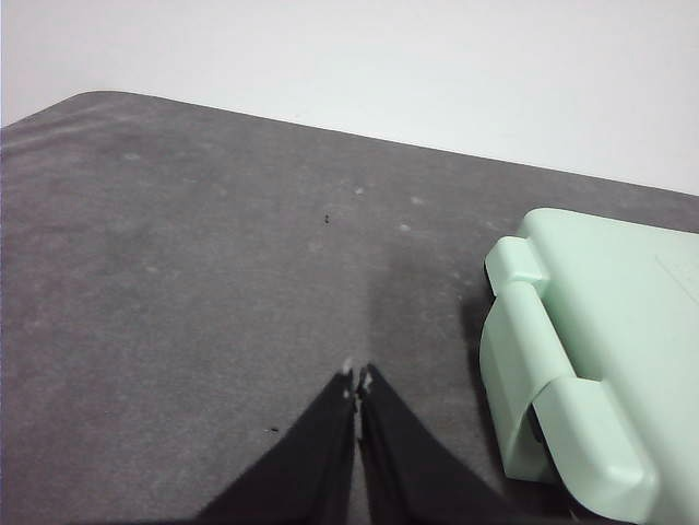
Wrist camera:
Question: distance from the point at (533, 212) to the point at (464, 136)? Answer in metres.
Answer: 0.396 meters

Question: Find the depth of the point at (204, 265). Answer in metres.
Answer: 0.372 meters

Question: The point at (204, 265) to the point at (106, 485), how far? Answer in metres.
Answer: 0.180 meters

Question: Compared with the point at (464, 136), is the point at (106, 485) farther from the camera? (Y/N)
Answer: N

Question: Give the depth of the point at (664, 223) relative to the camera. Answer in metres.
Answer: 0.611 meters

